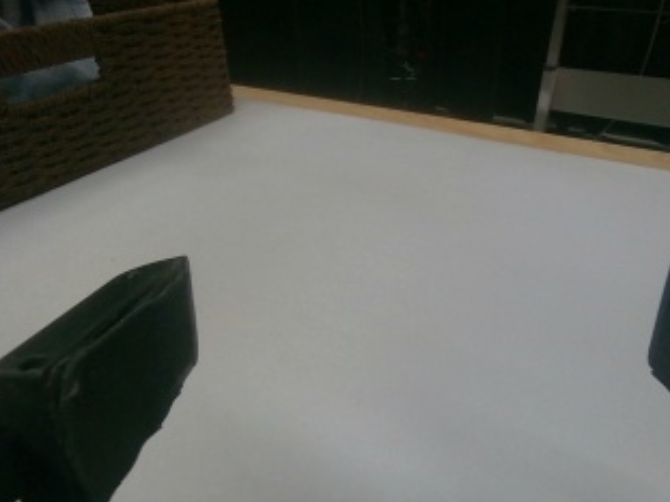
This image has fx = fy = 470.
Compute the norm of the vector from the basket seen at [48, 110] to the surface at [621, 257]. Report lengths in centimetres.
About 43.3 centimeters.
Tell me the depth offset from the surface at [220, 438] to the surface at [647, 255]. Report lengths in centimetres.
Around 7.9 centimeters, I think.
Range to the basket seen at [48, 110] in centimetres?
About 38.4 centimeters from the camera.
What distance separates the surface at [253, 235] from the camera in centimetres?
Estimated at 33.1 centimeters.
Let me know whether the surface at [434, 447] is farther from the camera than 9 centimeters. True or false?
True
